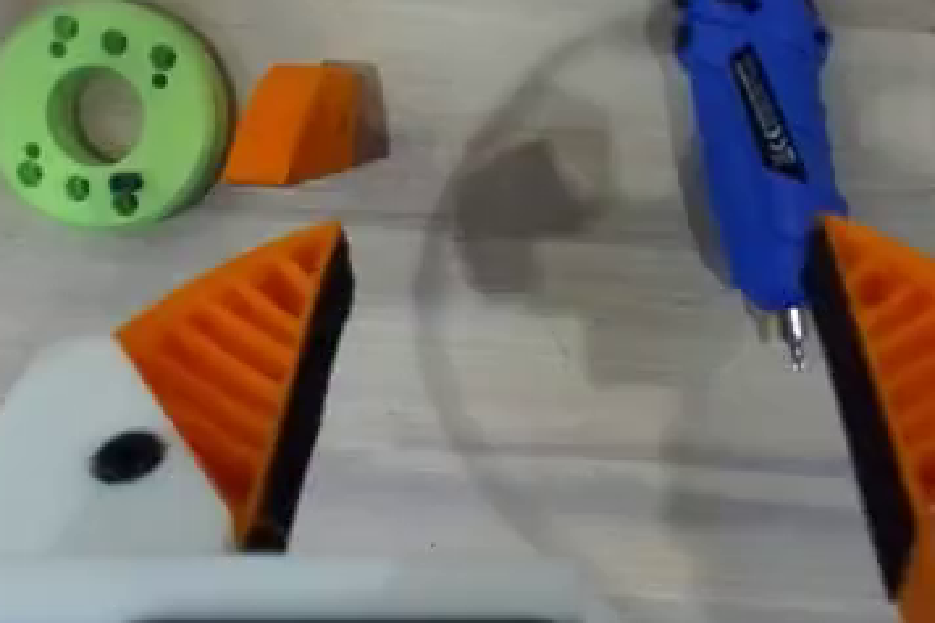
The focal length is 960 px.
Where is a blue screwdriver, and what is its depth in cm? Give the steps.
Position in the image: (744, 32)
Edge pixels: (679, 61), (827, 37)
Apparent size = sqrt((827 - 679)^2 + (61 - 37)^2) = 150 px
Physical size: about 5.5 cm
Distance = focal length * physical size / apparent size = 960 * 5.5 / 150 = 35.2 cm
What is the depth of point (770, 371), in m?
0.386
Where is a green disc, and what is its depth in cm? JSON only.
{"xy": [106, 111], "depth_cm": 38.1}
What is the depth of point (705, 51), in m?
0.338
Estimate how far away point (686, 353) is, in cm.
38.6
